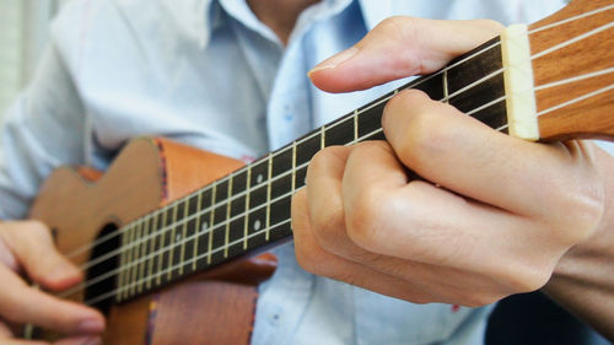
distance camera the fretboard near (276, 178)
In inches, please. 14.1 in
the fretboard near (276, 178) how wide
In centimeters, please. 3.7 cm
